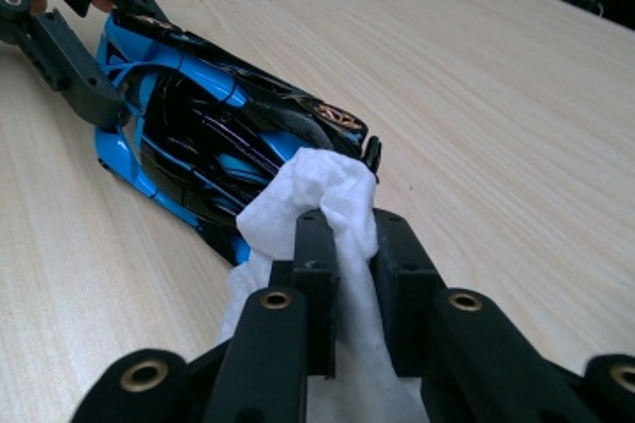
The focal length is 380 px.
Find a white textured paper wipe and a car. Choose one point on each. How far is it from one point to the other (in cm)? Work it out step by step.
White textured paper wipe: pixel (325, 180), depth: about 9.2 cm
Car: pixel (217, 120), depth: about 15.3 cm
Gap across the image: about 5.0 cm
Depth gap = 15.3 - 9.2 = 6.1 cm
Total distance = sqrt(gap across the image^2 + depth gap^2) = sqrt(5.0^2 + 6.1^2) = 7.9 cm
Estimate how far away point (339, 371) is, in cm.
8.0
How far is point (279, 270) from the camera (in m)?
0.080
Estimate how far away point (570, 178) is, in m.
0.208
